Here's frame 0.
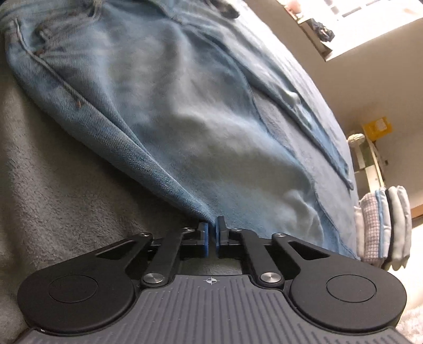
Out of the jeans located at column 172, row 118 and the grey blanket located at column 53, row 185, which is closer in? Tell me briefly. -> Closer: the grey blanket
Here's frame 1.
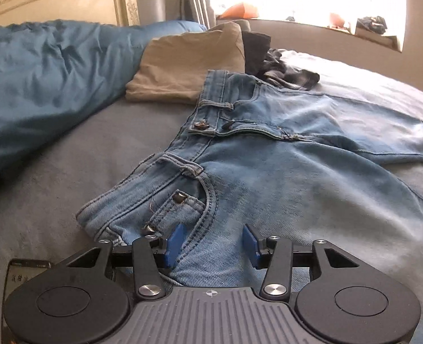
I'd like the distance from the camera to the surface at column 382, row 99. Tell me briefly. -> The surface at column 382, row 99 sits about 14.5 inches away.
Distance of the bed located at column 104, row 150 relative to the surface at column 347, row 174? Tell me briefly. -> Roughly 11.8 inches in a straight line.
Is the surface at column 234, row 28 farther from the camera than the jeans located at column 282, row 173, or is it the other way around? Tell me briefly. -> That's the surface at column 234, row 28.
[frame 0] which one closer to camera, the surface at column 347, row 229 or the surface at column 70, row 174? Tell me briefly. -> The surface at column 70, row 174 is nearer the lens.
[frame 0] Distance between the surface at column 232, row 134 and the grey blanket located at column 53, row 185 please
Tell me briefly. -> I get 6.7 inches.
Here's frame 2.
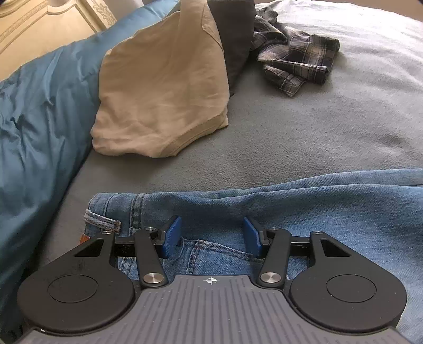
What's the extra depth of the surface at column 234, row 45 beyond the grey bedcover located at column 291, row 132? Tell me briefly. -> Roughly 2.3 inches.
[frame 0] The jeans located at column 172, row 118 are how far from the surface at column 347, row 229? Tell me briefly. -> Close to 22.5 inches.
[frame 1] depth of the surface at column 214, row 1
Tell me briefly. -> Around 48.1 inches.
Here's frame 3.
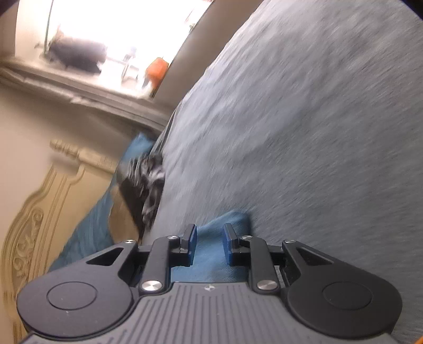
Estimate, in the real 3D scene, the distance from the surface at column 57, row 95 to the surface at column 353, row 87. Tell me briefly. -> That's roughly 73.8 inches.
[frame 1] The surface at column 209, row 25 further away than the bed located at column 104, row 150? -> yes
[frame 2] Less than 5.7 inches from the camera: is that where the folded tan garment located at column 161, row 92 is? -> no
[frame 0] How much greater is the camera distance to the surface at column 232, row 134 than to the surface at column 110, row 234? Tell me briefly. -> 3.7 inches behind.
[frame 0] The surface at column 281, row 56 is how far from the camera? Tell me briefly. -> Around 22.6 inches.
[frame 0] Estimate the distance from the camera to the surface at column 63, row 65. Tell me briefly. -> I'd say 3.9 inches.
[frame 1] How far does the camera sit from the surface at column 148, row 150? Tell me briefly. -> That's 10.2 inches.
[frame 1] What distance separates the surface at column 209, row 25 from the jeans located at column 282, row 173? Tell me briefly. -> 58.3 inches
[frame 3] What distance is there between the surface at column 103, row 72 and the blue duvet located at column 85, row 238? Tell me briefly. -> Somewhere around 62.0 inches.
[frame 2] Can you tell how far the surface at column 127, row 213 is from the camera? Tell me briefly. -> It's 6.5 inches away.
